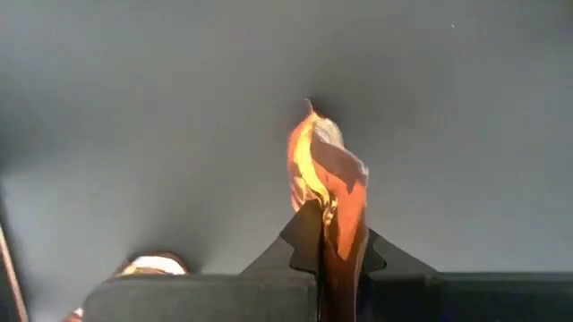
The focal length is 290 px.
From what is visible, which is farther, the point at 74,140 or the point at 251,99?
the point at 74,140

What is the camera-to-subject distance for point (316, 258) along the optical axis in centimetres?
6.3

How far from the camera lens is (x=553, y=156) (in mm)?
156

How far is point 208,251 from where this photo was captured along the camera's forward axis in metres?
0.212

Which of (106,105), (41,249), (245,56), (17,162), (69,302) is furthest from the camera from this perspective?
(69,302)

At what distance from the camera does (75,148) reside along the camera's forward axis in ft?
0.634

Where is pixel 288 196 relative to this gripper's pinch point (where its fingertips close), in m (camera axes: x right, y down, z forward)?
(-0.010, 0.002, 0.077)

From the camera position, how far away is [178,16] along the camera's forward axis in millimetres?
154

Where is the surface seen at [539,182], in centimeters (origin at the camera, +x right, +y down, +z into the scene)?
(14.1, 1.0, 16.2)

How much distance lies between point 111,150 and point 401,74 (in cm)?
18.4

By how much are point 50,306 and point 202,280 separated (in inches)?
12.79

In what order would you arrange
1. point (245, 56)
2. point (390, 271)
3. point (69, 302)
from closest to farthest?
point (390, 271) < point (245, 56) < point (69, 302)

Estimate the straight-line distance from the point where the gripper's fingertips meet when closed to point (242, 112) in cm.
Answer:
8.6

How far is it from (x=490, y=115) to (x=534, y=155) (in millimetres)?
35

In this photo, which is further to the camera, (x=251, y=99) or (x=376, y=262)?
(x=251, y=99)

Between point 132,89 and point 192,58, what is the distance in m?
0.043

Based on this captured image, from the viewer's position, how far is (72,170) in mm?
200

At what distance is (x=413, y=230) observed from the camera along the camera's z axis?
18.4cm

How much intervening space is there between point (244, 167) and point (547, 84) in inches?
6.57

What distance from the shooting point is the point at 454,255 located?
0.187m

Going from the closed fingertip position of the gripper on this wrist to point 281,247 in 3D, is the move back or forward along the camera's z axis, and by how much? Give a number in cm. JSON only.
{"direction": "back", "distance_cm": 4.2}

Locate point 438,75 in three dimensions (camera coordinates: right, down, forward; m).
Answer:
(0.077, -0.046, 0.148)

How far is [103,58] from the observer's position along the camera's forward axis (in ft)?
0.551

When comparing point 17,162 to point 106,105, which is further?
point 17,162

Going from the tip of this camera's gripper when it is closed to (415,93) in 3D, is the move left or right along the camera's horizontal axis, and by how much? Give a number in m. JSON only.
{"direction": "right", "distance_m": 0.057}

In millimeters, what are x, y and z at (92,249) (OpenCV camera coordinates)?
(-154, 67, 226)

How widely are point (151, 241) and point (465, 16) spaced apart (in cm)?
24.0
